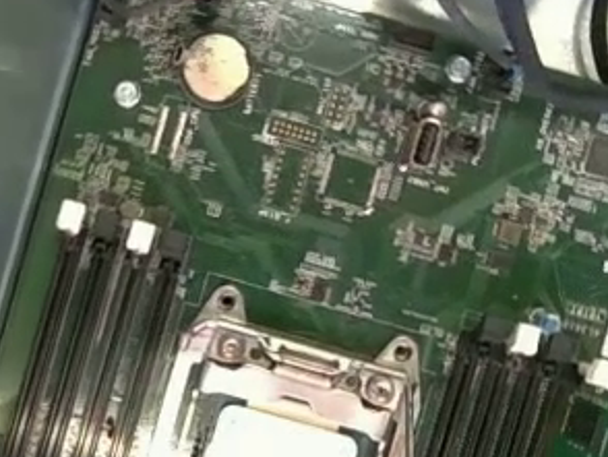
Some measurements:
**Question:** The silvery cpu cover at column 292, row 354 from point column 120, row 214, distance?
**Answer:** I'd say 6.6 centimetres.

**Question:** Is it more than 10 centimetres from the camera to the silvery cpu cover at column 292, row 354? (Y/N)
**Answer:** Y

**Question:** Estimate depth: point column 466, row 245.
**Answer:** Point column 466, row 245 sits about 25.6 centimetres away.

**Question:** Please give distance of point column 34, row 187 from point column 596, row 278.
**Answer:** Roughly 17.3 centimetres in a straight line.

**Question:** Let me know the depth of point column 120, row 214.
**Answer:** 24.4 centimetres or so.

